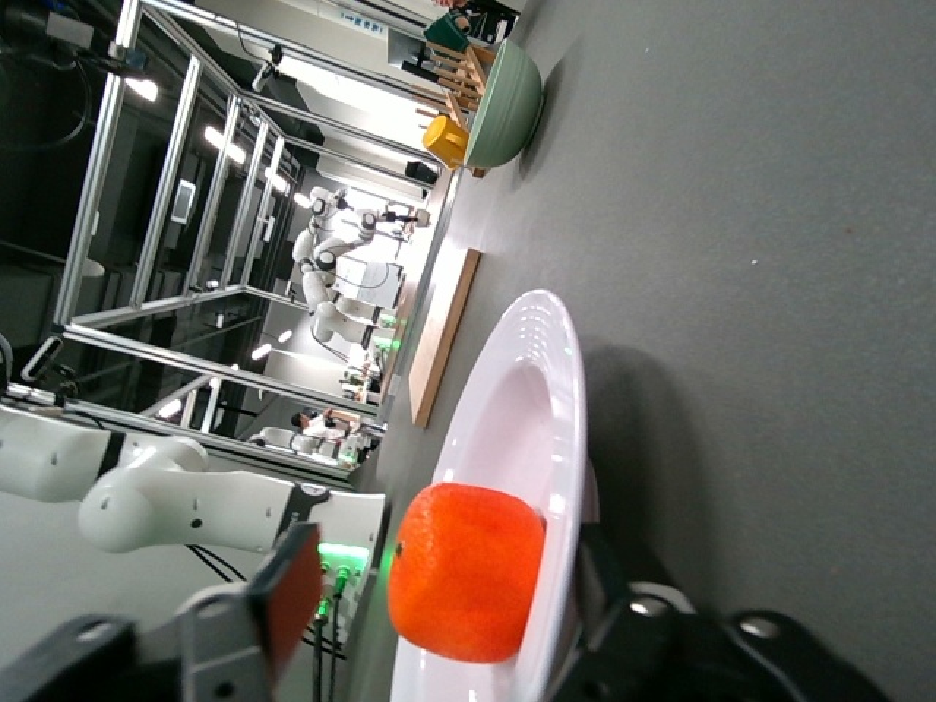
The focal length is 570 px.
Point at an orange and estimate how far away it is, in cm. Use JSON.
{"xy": [470, 540], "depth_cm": 20.8}
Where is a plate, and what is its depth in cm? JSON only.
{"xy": [515, 439], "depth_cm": 28.6}
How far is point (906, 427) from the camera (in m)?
0.10
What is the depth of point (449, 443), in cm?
33.4
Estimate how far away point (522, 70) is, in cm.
55.9
